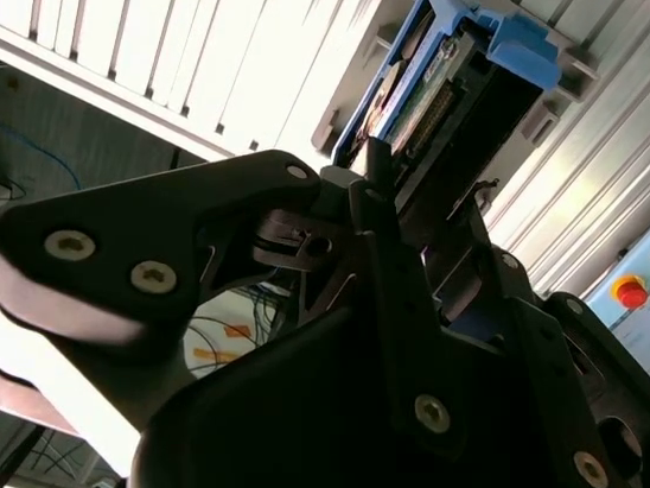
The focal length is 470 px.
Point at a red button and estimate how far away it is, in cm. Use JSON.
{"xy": [631, 293], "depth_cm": 51.1}
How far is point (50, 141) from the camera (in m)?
1.45
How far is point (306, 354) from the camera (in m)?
0.07
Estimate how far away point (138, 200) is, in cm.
8.2
